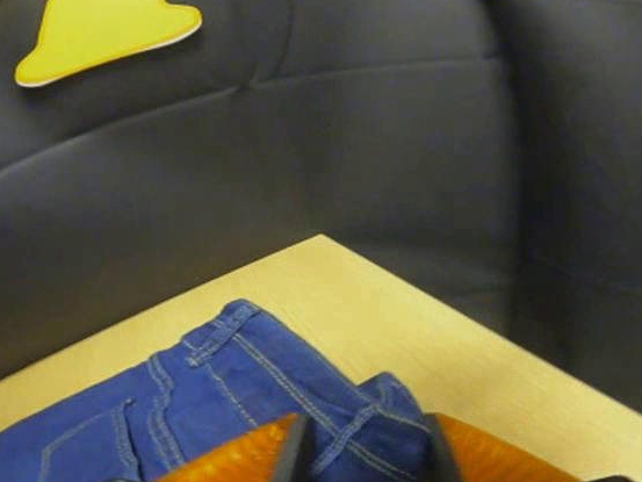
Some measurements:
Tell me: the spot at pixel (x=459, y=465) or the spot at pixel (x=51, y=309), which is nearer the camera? spot at pixel (x=459, y=465)
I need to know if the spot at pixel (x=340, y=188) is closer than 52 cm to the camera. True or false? True.
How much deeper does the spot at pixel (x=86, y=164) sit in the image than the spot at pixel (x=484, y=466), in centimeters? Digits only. 15.7
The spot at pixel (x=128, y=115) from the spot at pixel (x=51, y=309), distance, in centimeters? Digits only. 19.9
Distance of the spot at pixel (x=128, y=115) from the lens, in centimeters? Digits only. 23.3
